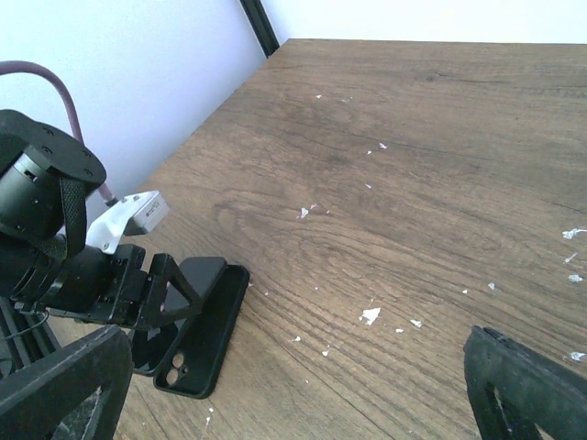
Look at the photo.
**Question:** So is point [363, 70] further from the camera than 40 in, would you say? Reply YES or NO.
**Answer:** NO

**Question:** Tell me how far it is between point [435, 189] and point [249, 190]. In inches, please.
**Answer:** Just about 10.1 in.

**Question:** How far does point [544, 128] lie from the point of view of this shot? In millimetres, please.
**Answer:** I'd estimate 399 mm.

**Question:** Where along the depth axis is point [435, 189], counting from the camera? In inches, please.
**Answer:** Depth: 16.0 in.

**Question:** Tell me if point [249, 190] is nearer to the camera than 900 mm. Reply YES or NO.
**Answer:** YES

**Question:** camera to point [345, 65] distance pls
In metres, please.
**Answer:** 0.632 m.

